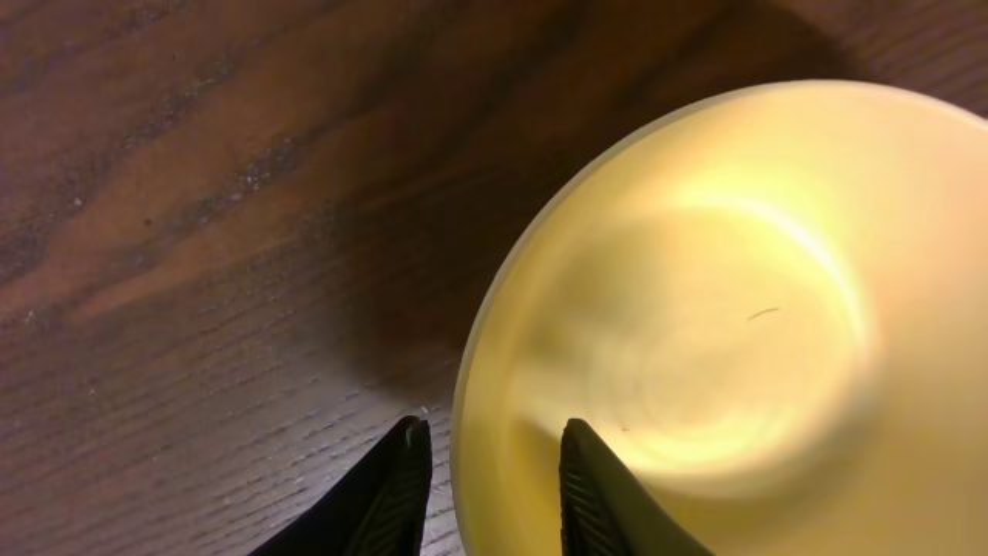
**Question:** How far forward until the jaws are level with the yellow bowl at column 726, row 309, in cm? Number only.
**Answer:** 3.1

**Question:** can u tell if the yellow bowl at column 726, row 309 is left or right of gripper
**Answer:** right

